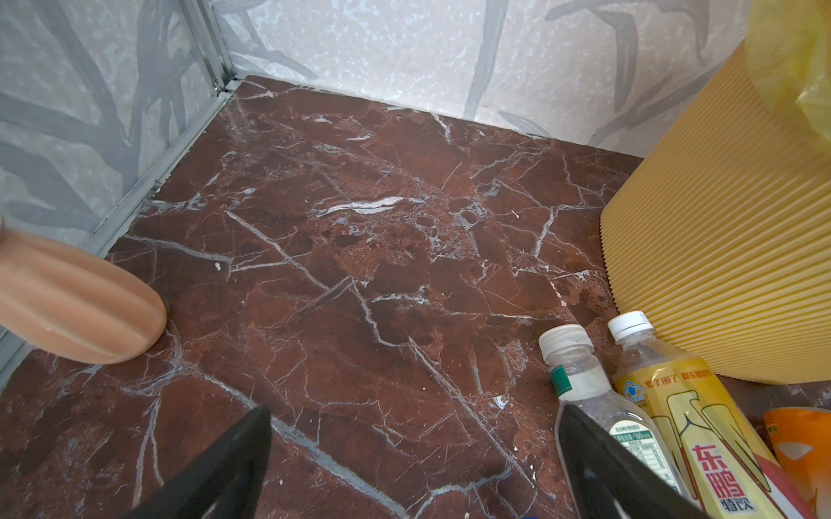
**Question:** Which half of the photo could be discarded by mistake without losing the yellow-and-red labelled bottle at (734, 476), right or left?
**Answer:** Left.

**Question:** Which side of the image has the orange vase at (76, 305) in it, left or right?
**Answer:** Left.

**Question:** What sign is the orange vase at (76, 305)'s horizontal offset from centre if leftward counts as positive, negative or positive?
**Answer:** Positive.

**Question:** Picture a shutter sliding up over the image from the bottom. Which gets covered first: the yellow-and-red labelled bottle at (734, 476) or the orange vase at (76, 305)?
**Answer:** The yellow-and-red labelled bottle.

**Question:** If this image loads line by line from the top down, which of the orange vase at (76, 305) or the yellow-and-red labelled bottle at (734, 476) appears on screen first?
**Answer:** The orange vase.

**Question:** Swinging the camera right or left would put the yellow-and-red labelled bottle at (734, 476) closer to the centre of view. Which is it?
**Answer:** Right.

